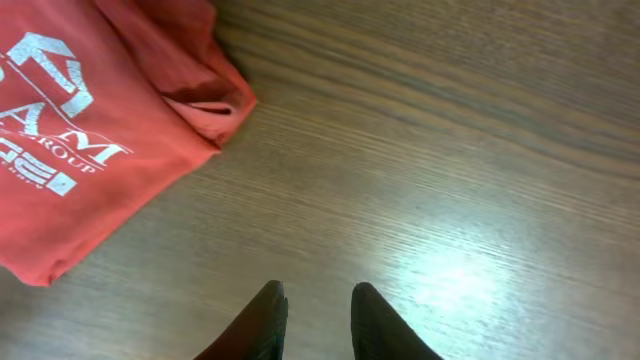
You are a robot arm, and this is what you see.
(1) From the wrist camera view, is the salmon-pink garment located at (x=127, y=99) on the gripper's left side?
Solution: yes
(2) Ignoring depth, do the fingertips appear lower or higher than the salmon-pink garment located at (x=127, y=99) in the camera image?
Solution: lower
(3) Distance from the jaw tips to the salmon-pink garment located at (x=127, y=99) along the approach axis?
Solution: 9.0 centimeters
